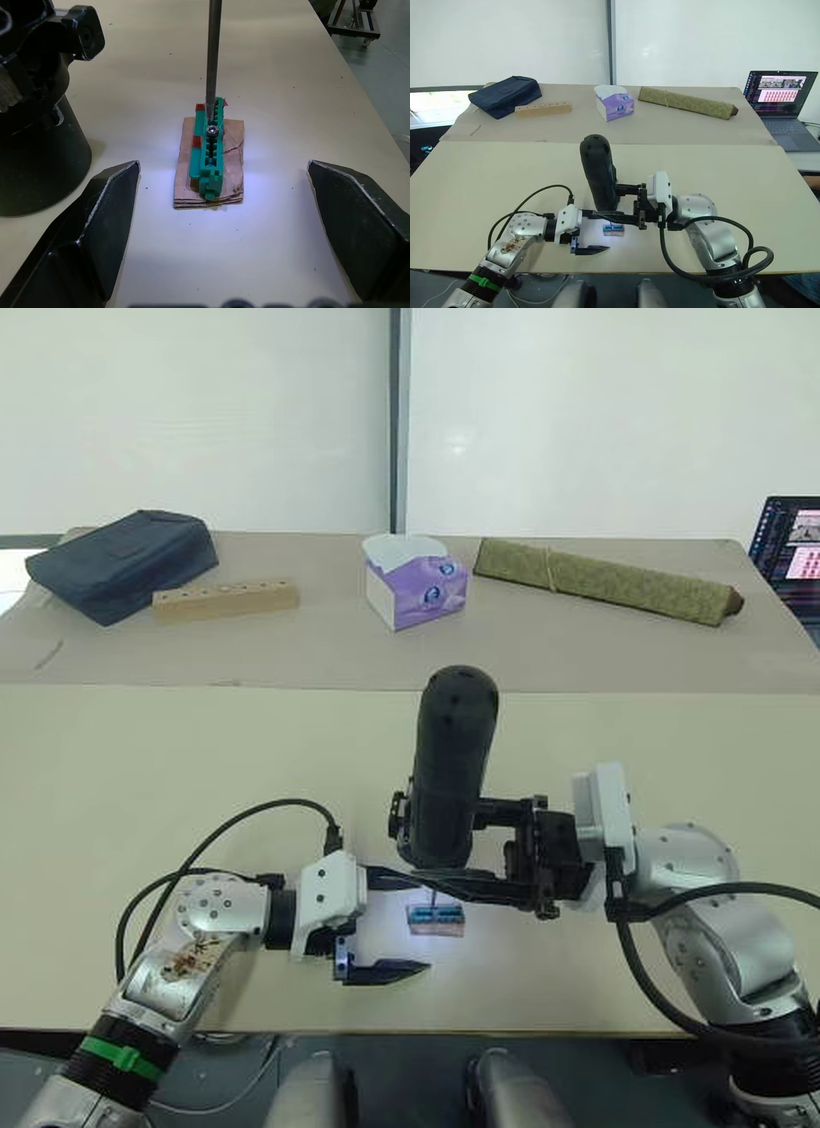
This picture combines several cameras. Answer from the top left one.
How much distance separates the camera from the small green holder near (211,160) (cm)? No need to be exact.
9 centimeters
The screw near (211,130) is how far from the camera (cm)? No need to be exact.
10 centimeters
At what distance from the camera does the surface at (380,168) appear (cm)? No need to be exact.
11 centimeters
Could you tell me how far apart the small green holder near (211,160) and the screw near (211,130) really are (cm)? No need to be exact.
1 centimeter
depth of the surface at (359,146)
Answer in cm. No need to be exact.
12 centimeters
